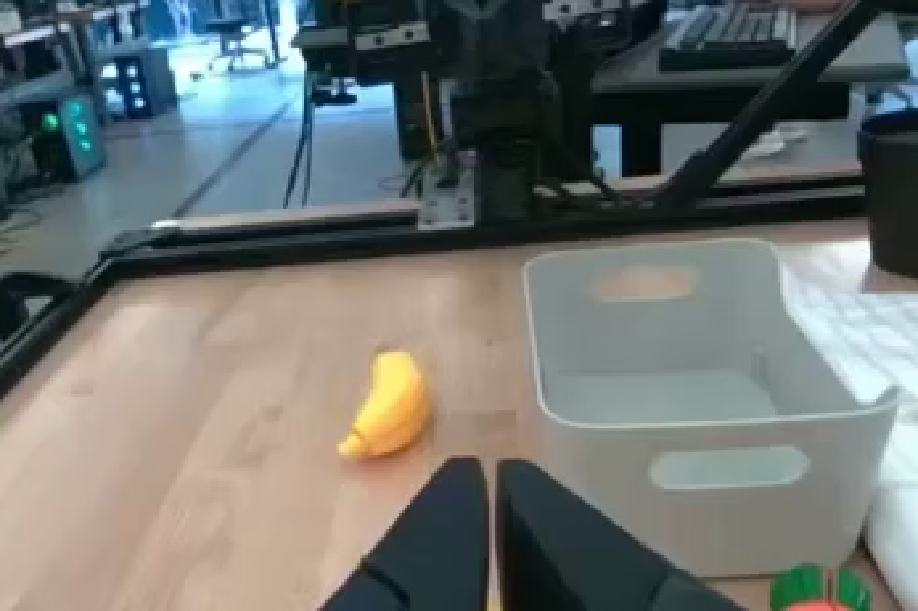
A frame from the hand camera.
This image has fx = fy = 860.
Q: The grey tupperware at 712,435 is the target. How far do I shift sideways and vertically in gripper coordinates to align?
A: Shift 9.6 centimeters to the right and 7.7 centimeters down.
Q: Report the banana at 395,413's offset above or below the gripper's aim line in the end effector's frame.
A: The up/down move of the end effector in its own frame that lines it up with the banana at 395,413 is 13.2 centimeters down.
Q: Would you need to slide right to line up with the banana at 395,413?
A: no
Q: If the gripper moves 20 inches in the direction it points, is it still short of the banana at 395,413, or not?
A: no
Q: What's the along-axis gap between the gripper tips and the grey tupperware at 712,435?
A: About 18.6 centimeters, forward only.
